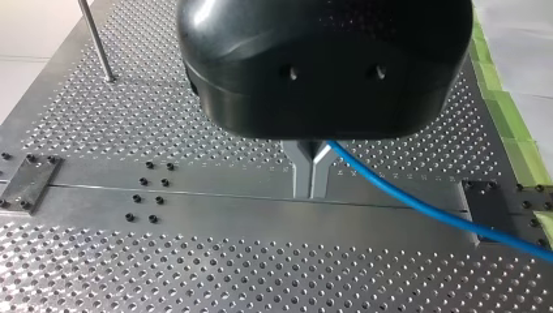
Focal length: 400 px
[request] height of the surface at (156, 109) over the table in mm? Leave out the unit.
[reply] 0
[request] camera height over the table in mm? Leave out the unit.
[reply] 440
